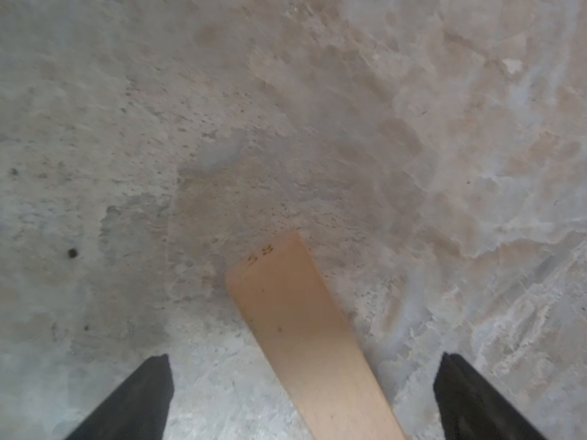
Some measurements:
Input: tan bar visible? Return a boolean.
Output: true
